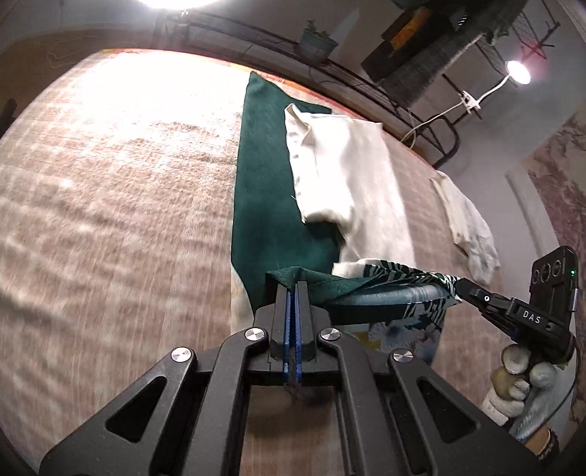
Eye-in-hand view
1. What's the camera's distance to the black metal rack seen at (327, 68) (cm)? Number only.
76.2
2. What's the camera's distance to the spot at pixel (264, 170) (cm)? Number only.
23.1
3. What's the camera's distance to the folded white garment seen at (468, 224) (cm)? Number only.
39.8
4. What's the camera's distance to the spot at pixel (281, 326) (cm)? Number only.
8.7
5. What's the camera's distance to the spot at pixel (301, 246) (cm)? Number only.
21.2
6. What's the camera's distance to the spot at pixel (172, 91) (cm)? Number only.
23.4
